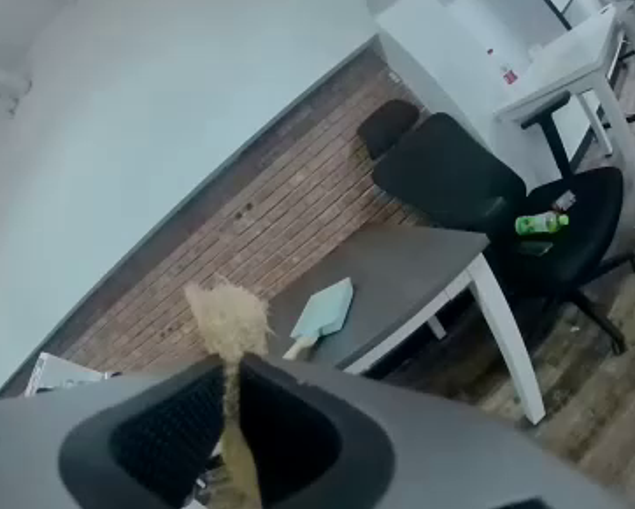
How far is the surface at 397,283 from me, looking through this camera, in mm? Roughly 656 mm.
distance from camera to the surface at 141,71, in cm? Looks like 97.5 cm.
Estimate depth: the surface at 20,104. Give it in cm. It's about 89.8 cm away.
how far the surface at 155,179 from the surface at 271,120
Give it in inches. Around 25.7 in.
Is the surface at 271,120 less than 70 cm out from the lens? no
